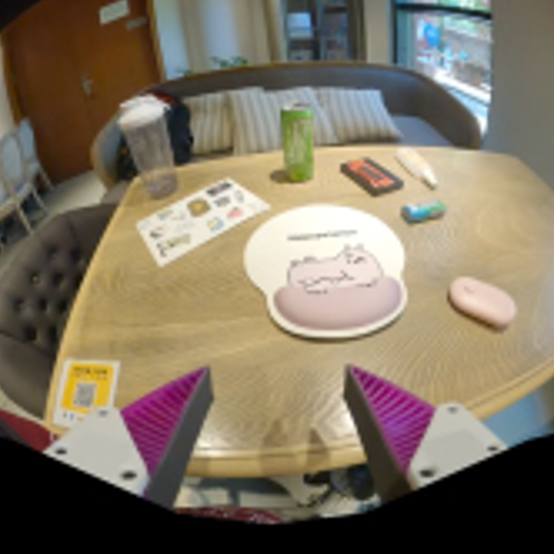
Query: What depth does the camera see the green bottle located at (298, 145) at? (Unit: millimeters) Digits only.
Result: 490
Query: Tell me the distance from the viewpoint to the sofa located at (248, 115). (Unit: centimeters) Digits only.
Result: 114.8
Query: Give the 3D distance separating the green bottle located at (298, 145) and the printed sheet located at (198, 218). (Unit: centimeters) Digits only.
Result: 22.4
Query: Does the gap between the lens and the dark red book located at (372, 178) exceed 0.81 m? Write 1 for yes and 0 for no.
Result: 0
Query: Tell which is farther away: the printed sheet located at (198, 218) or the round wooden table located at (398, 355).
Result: printed sheet
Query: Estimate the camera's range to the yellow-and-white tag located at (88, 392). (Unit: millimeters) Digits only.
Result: 287
